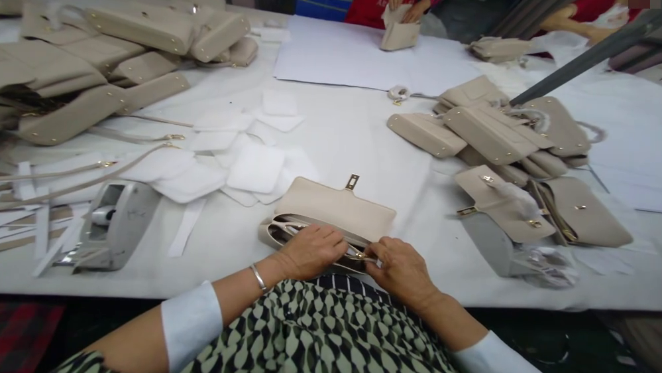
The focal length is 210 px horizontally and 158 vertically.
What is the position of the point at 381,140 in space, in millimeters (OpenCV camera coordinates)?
(169, -207, 693)

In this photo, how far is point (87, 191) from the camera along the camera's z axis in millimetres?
375

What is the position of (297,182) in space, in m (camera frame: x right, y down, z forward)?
(-0.071, -0.014, 0.435)

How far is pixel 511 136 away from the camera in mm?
592

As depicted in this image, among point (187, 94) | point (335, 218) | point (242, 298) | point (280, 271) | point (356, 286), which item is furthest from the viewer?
point (187, 94)

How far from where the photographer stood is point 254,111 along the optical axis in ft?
2.04

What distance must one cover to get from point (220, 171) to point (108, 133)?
0.38 meters

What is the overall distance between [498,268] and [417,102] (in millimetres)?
780

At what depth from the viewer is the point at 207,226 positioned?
18.74 inches

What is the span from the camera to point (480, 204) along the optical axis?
0.58 meters

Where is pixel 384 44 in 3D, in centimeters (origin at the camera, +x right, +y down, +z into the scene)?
(26.6, -92.4, 92.9)

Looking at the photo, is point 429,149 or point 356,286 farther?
point 429,149

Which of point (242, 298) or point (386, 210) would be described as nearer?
point (242, 298)

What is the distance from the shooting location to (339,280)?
0.36m

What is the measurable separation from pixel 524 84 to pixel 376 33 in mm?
850

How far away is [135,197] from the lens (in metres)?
0.41

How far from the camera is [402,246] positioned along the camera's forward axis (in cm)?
38.5

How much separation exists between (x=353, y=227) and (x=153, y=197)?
465mm

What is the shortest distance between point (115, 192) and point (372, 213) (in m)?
0.53

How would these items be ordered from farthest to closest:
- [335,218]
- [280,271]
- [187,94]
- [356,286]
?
[187,94] → [335,218] → [356,286] → [280,271]

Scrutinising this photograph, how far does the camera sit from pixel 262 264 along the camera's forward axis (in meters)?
0.31

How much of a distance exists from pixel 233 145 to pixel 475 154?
2.649 feet

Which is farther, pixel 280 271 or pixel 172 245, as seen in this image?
pixel 172 245
